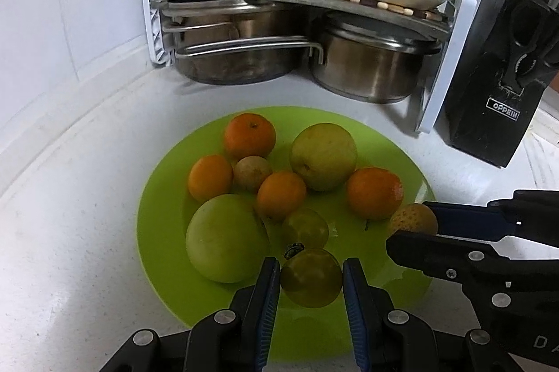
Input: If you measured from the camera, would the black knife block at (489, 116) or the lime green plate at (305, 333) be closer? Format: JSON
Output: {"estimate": "lime green plate"}
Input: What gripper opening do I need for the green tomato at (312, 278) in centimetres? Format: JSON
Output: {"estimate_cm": 2.7}
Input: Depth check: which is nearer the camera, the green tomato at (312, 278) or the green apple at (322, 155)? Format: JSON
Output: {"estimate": "green tomato"}
